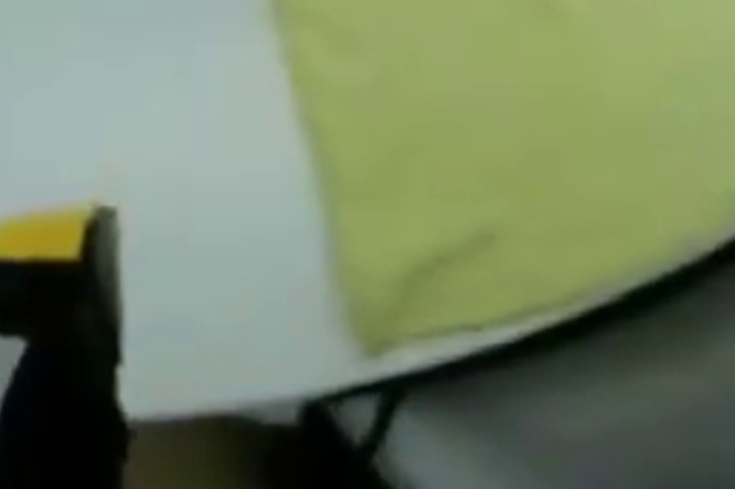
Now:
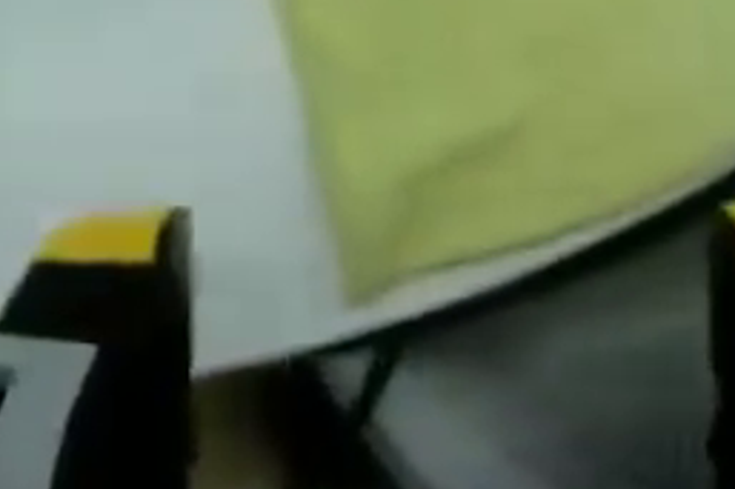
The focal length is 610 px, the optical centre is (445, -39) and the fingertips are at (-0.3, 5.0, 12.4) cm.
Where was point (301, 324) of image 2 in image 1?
[318, 371]
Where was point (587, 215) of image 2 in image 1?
[553, 300]
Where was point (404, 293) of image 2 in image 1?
[402, 352]
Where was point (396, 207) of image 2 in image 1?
[395, 290]
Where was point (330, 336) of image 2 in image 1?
[339, 383]
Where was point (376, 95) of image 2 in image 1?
[380, 209]
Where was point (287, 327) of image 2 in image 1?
[305, 374]
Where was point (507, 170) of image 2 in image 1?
[485, 267]
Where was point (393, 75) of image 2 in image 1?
[395, 192]
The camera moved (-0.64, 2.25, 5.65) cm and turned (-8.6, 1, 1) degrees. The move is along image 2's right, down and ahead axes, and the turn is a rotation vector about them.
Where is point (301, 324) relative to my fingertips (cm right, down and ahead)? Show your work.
Match in image 1: (318, 371)
Lens distortion: too large to triangulate
Estimated depth ≈ 13.3 cm
Right of the camera ≈ -3.7 cm
Down from the camera ≈ 9.3 cm
Offset = (right, down, depth) - fingertips = (-3.7, 9.3, 13.3) - (-0.3, 5.0, 12.4) = (-3.4, 4.3, 0.9) cm
If I closed now, would that point be between the fingertips? no
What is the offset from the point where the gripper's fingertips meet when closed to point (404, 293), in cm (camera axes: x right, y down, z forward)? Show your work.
Match in image 1: (402, 352)
Lens distortion: too large to triangulate
Estimated depth ≈ 14.9 cm
Right of the camera ≈ -1.1 cm
Down from the camera ≈ 9.1 cm
Offset = (right, down, depth) - fingertips = (-1.1, 9.1, 14.9) - (-0.3, 5.0, 12.4) = (-0.8, 4.1, 2.5) cm
If I closed now, would that point be between the fingertips? no
